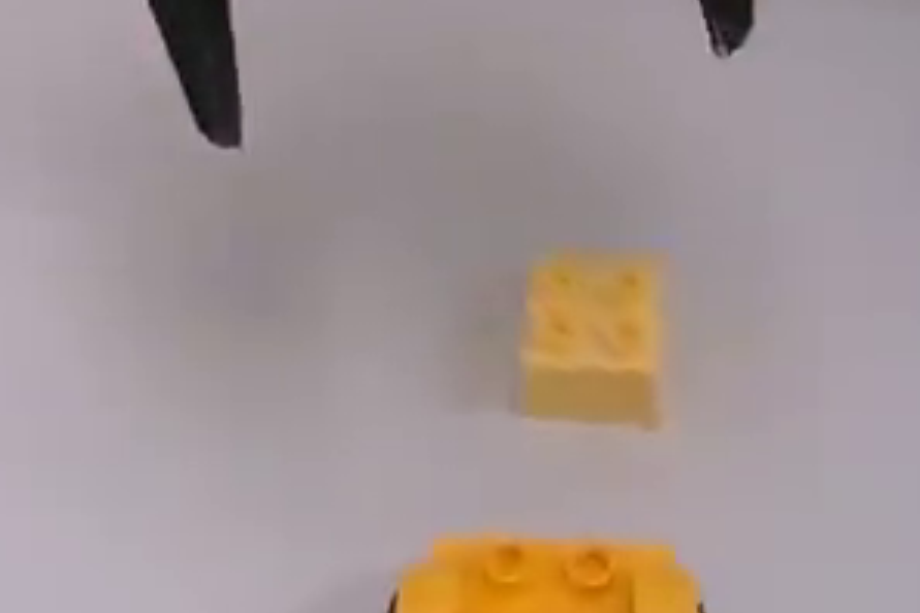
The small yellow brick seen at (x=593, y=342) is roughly 3 centimeters across.
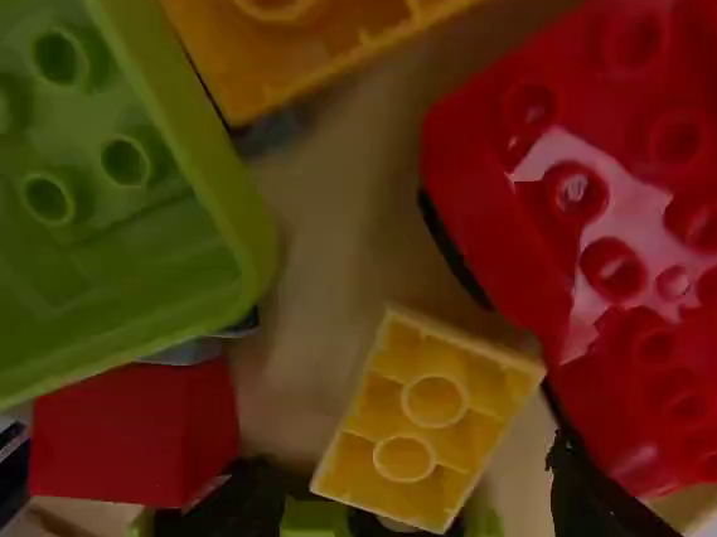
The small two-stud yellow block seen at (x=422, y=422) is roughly 3 centimeters across.
